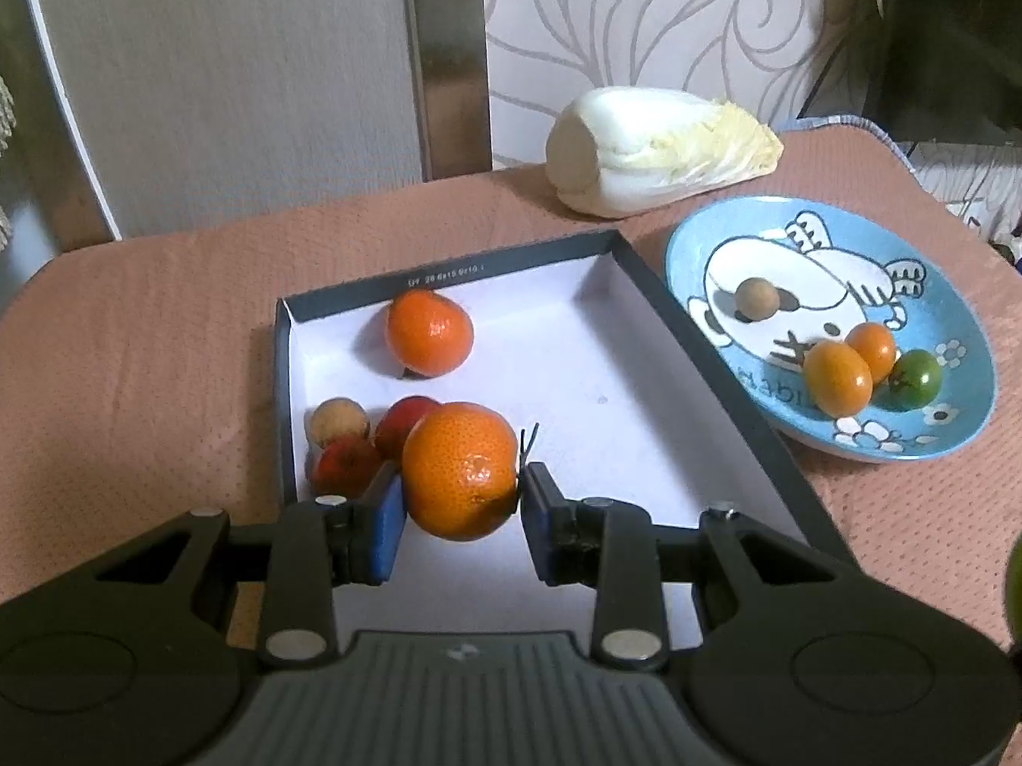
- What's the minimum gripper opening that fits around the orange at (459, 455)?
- 2.9 centimeters.
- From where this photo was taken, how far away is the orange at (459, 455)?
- 13.9 centimeters.
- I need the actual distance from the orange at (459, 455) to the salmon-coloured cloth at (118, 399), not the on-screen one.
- 23.4 centimeters.
